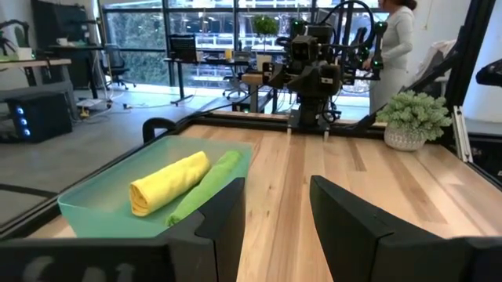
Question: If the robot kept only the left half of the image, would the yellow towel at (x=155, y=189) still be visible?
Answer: yes

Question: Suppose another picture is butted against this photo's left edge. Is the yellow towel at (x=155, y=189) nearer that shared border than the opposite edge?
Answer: yes

